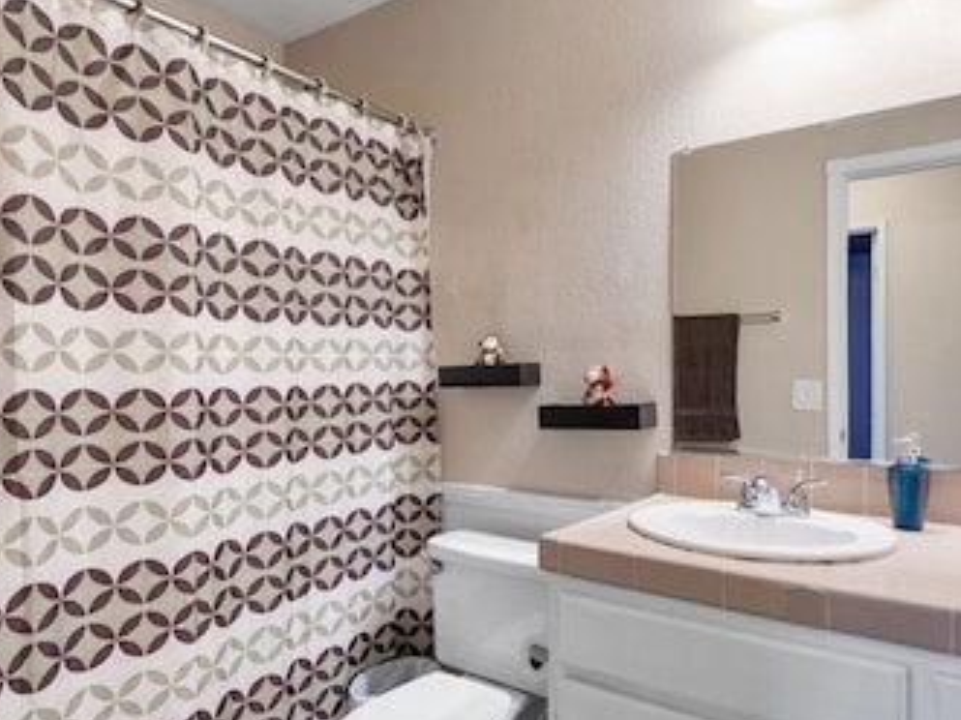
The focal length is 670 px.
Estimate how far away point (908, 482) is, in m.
1.394
